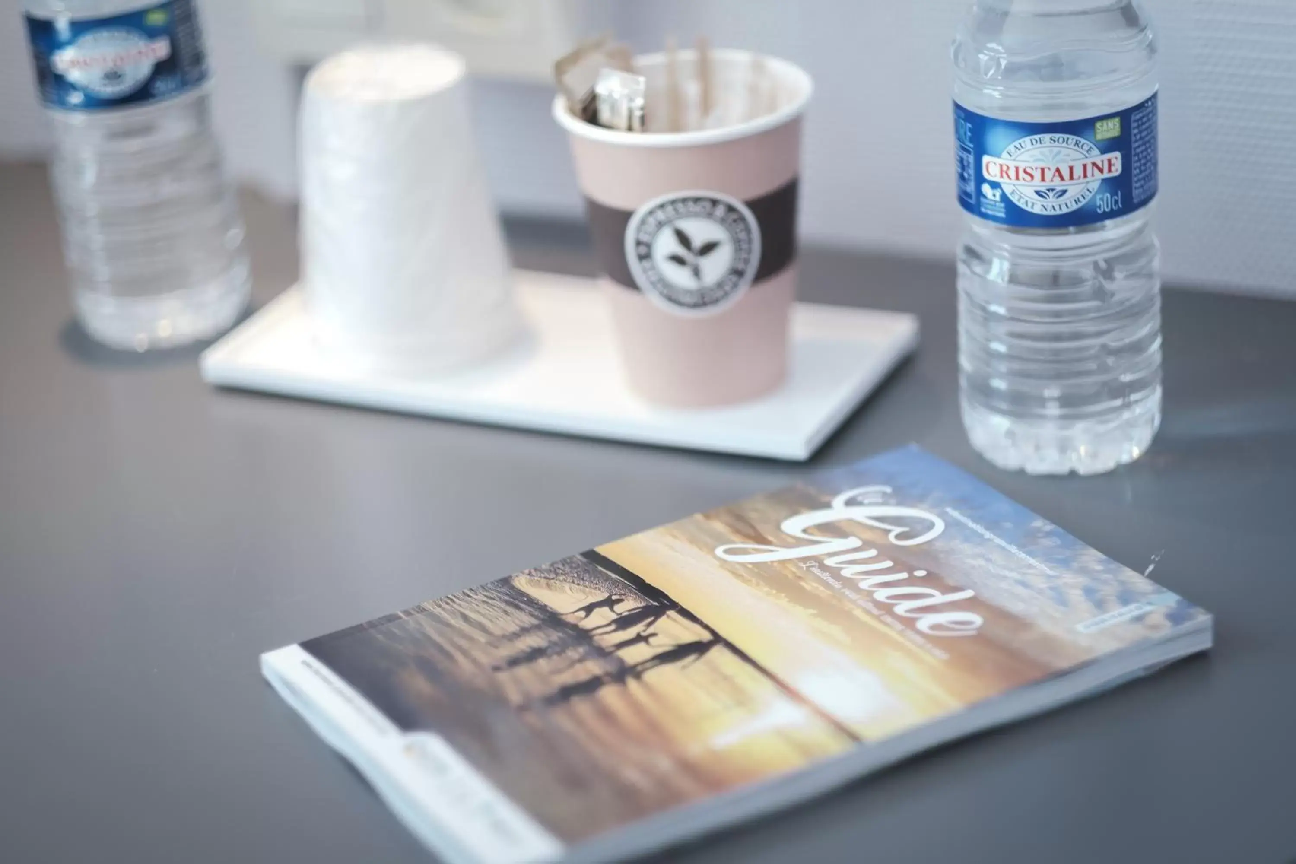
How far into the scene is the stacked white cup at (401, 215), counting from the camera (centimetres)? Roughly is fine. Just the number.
78

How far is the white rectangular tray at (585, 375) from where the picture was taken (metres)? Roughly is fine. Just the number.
0.80

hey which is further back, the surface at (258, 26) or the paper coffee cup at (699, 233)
surface at (258, 26)

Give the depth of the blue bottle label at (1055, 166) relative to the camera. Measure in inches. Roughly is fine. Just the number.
27

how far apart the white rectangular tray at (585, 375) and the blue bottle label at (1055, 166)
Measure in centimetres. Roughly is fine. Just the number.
19

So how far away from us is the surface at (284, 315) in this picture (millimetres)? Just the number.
849

